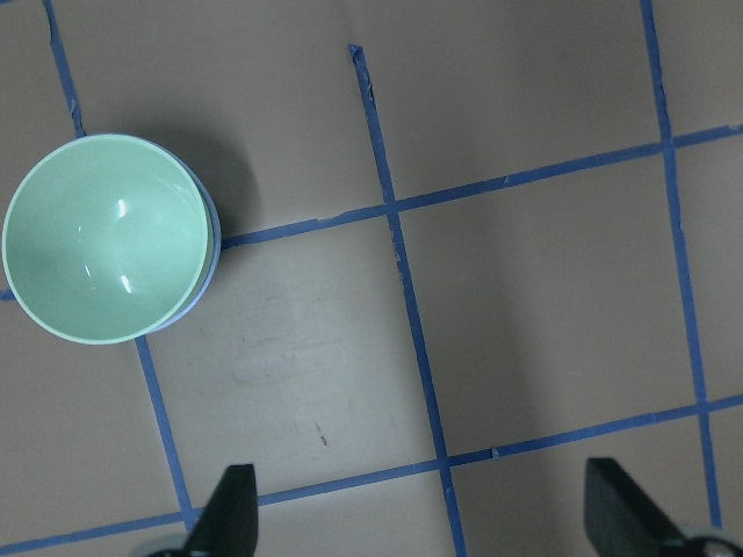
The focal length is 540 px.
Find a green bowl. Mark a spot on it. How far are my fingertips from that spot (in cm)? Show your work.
Where the fingertips would meet: pixel (416, 473), depth ≈ 16.0 cm
Green bowl: pixel (109, 250), depth ≈ 44.8 cm
Ahead = object depth - fingertip depth = 44.8 - 16.0 = 28.8 cm
Right of the fingertips ≈ -23.5 cm
Down from the fingertips ≈ -8.1 cm
Straight-line distance = √(ahead² + right² + down²) = √(28.8² + (-23.5)² + (-8.1)²) = 38.0 cm
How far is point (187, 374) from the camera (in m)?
0.479
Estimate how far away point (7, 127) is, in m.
0.449
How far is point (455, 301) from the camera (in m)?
0.473
